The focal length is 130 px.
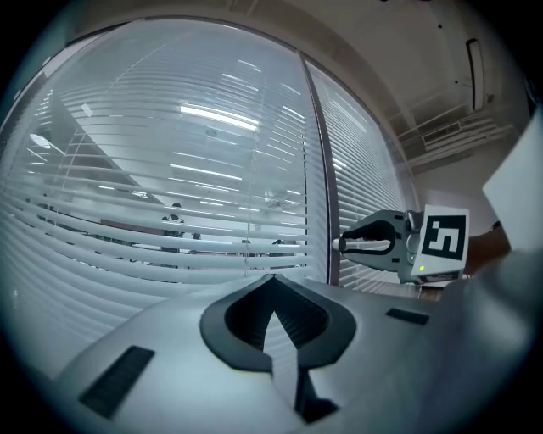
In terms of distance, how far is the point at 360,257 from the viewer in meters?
0.185

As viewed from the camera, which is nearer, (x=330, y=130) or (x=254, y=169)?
(x=254, y=169)

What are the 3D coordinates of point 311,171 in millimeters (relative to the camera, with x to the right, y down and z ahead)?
(91, -102, 282)

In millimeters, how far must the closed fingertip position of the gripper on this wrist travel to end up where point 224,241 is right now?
109

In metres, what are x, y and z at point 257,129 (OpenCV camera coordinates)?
(-0.031, -0.180, 0.236)

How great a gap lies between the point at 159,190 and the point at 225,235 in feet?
0.391

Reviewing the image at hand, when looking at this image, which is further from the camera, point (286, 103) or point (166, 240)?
point (286, 103)

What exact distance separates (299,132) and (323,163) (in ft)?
0.328

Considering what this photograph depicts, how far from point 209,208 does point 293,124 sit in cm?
28.8

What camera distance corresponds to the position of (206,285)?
15.8cm

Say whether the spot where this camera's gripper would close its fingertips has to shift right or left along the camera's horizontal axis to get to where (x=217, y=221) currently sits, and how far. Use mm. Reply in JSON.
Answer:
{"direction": "left", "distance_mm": 91}

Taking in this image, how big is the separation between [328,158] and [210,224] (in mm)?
296

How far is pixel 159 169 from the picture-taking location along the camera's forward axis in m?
0.150

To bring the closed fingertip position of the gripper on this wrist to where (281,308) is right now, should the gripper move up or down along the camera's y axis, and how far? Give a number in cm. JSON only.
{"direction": "down", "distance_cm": 2.5}

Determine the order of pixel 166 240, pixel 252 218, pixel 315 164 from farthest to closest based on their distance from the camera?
pixel 315 164
pixel 252 218
pixel 166 240

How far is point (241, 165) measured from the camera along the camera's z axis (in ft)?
0.693

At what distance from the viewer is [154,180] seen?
0.147 meters

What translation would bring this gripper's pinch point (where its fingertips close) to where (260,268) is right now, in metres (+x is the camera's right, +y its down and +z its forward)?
(-0.027, 0.033, 0.089)

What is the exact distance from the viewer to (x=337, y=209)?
0.268 m

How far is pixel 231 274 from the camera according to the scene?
0.177m

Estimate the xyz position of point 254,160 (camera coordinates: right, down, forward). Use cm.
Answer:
(-3.2, -10.1, 22.4)

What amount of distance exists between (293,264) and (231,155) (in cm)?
22.7

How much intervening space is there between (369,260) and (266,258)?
0.168m

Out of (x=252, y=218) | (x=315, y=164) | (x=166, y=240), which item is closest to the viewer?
(x=166, y=240)

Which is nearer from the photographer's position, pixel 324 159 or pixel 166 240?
pixel 166 240

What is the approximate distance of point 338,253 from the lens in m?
0.251

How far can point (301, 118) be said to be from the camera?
301 mm
